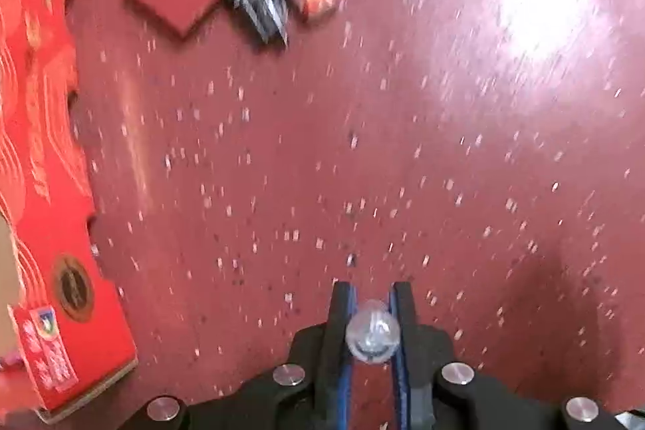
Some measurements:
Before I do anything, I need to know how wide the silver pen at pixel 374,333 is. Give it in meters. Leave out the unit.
0.012
